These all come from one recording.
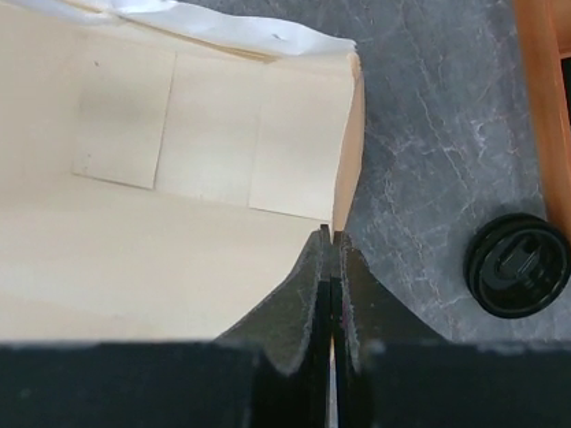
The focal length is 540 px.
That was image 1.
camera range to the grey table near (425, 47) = 418 mm
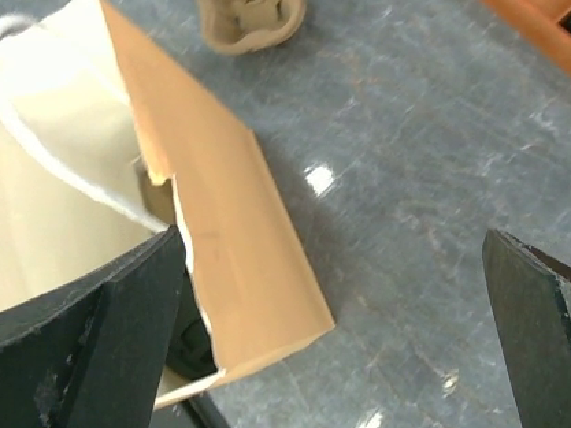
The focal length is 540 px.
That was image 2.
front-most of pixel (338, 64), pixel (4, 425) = Pixel (4, 425)
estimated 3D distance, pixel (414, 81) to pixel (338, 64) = 78 mm
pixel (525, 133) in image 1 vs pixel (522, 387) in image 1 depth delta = 407 mm
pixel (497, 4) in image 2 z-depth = 480 mm
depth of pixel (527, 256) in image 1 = 443 mm
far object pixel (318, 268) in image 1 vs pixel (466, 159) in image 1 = Pixel (466, 159) in image 1
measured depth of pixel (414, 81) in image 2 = 508 mm
